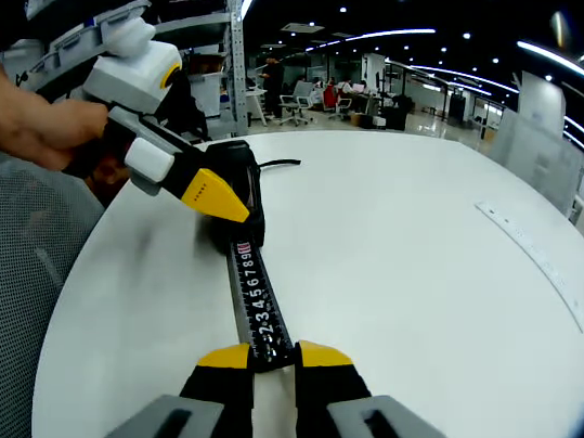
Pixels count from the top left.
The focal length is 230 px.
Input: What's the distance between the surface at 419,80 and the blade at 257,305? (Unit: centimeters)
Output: The direct distance between the surface at 419,80 and the blade at 257,305 works out to 666.1 centimeters.
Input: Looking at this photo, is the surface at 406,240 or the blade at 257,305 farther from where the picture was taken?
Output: Of the surface at 406,240 and the blade at 257,305, the one with the larger depth is the surface at 406,240.
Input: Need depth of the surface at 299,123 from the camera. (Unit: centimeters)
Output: In camera coordinates, the surface at 299,123 has a depth of 410.5 centimeters.
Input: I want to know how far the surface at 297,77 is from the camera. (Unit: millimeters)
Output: The estimated depth of the surface at 297,77 from the camera is 5096 millimeters.
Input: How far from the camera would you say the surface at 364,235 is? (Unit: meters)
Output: The surface at 364,235 appears at a camera distance of 0.222 meters.
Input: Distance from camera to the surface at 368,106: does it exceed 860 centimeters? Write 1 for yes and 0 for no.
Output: 0
